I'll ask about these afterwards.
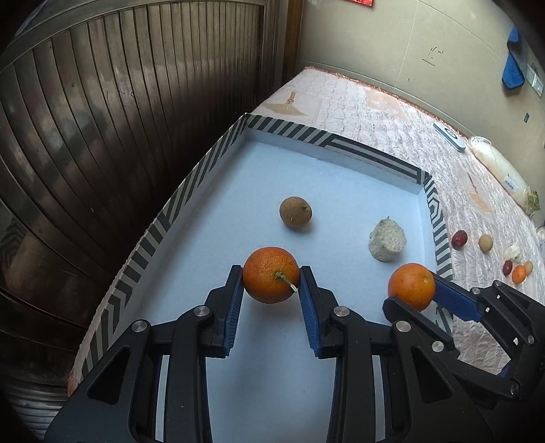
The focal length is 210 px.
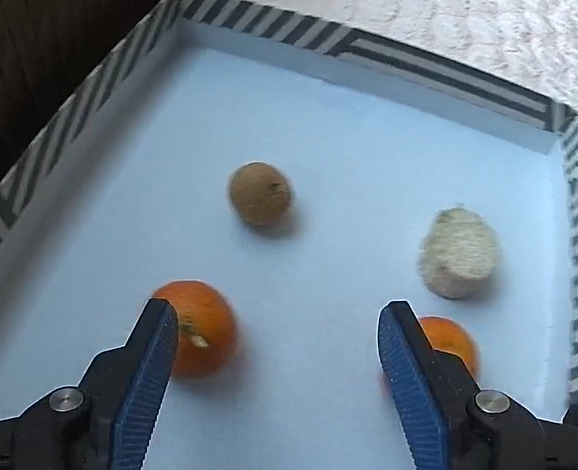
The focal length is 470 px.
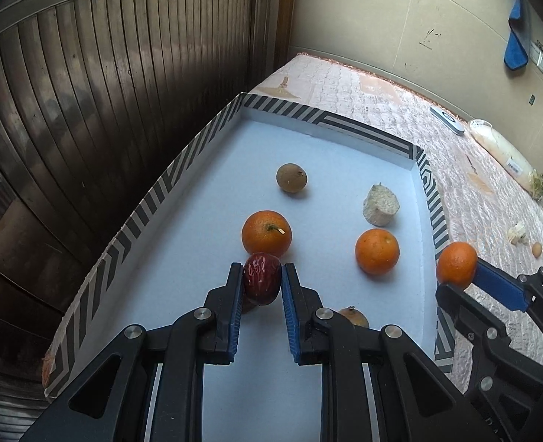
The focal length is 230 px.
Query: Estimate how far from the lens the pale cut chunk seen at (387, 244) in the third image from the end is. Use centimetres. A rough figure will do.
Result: 15 cm
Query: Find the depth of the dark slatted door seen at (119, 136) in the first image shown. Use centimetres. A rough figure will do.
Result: 19 cm
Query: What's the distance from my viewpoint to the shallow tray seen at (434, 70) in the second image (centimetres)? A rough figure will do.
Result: 22 cm
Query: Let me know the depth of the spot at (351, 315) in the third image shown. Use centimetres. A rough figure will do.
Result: 12 cm
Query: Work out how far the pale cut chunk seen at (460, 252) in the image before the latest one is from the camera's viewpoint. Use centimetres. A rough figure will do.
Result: 17 cm
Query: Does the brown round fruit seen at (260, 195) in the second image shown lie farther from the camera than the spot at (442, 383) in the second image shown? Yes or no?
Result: Yes
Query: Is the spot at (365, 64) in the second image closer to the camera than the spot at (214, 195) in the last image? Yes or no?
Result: No
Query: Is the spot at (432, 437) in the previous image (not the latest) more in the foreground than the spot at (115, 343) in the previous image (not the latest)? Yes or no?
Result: Yes
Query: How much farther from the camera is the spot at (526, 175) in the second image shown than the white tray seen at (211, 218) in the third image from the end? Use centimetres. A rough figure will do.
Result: 5 cm
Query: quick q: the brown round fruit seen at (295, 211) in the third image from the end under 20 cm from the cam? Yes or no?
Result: Yes
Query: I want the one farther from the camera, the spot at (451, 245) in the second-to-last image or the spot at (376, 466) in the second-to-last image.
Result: The spot at (451, 245) in the second-to-last image
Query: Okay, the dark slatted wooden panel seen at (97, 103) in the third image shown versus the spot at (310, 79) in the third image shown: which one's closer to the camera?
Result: The dark slatted wooden panel seen at (97, 103) in the third image shown
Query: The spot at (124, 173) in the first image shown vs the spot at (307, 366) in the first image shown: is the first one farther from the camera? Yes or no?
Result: Yes
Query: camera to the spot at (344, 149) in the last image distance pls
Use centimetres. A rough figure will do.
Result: 24 cm
